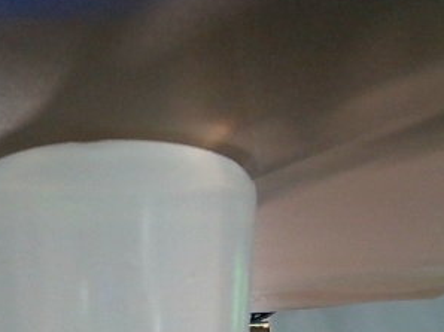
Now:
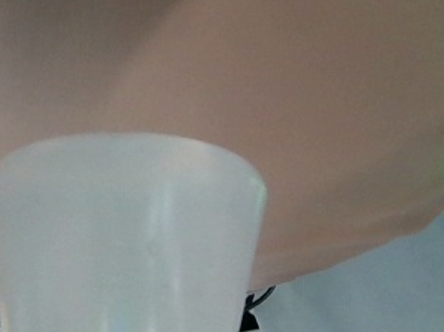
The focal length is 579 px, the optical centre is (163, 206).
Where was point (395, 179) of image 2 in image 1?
[403, 280]
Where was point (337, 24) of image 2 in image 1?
[312, 231]
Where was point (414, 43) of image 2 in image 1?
[410, 239]
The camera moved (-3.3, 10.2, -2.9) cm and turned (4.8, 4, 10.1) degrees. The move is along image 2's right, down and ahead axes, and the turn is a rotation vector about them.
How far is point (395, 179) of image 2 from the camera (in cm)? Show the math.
Same point in image 1: (403, 280)
Lens distortion: small
With the camera's turn undone = (403, 280) rotated by (-4.8, -4, -10.1) degrees = (373, 288)
Parallax in y = 288 − 179 = 109 px
Pixels from centre = 288 − 206 = 82 px
Depth = (focal length × move down − pixels from centre × move ahead) ÷ parallax = (579 × 10.2 − 82 × (-2.9)) ÷ 109 = (5905.8 − (-237.8)) ÷ 109 = 6143.6 ÷ 109 = 56.4 cm
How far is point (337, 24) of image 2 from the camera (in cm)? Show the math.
Same point in image 1: (312, 231)
Lens distortion: small
With the camera's turn undone = (312, 231) rotated by (-4.8, -4, -10.1) degrees = (277, 256)
Parallax in y = 256 − 24 = 232 px
Pixels from centre = 256 − 206 = 50 px
Depth = (focal length × move down − pixels from centre × move ahead) ÷ parallax = (579 × 10.2 − 50 × (-2.9)) ÷ 232 = (5905.8 − (-145)) ÷ 232 = 6050.8 ÷ 232 = 26.1 cm
